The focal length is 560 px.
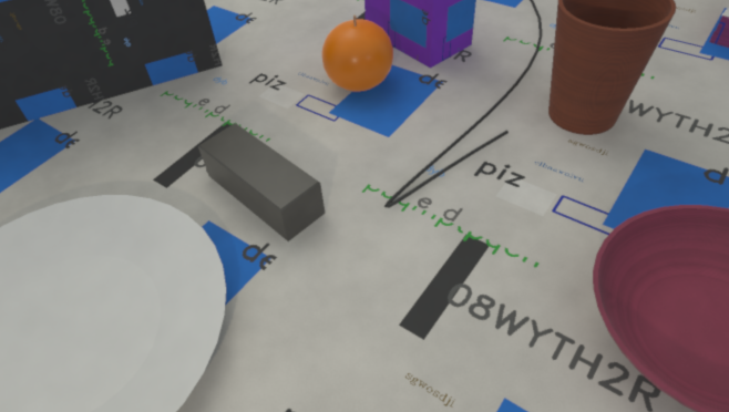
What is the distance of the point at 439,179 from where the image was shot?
452 millimetres

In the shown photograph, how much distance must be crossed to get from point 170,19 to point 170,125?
0.341 ft

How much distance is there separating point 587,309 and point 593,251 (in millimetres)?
48

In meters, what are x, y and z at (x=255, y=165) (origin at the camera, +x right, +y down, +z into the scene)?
(-0.084, -0.031, 0.421)

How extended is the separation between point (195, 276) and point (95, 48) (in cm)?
27.6

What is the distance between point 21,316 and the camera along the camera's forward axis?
378 millimetres

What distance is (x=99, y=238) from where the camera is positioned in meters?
0.417

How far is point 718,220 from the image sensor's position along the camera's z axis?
37.4cm

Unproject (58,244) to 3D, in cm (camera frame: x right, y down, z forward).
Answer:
(-23.7, 3.0, 41.5)

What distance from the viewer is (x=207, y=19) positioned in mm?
539

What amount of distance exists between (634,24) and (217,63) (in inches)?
15.28

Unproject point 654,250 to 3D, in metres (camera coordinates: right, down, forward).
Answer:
(0.189, 0.029, 0.378)

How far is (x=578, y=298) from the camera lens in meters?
0.374

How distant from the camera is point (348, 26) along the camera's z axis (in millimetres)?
501

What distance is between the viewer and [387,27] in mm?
574

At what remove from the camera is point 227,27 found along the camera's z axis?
0.634 metres
